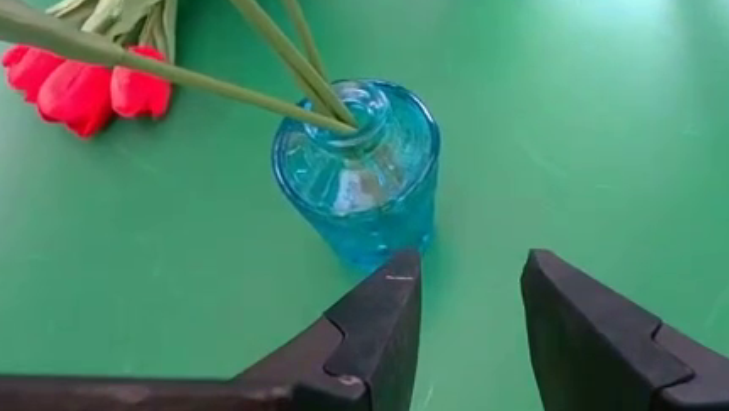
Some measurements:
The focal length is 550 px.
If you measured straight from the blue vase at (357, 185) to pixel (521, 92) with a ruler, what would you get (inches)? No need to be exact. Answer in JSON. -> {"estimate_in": 6}
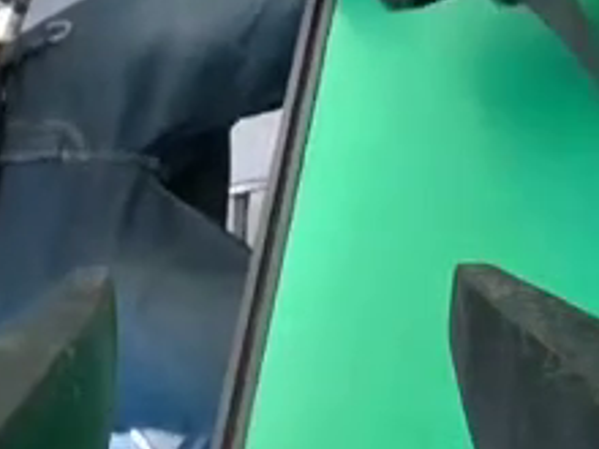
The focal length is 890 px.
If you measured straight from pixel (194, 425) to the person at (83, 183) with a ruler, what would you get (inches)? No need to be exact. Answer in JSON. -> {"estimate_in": 10}
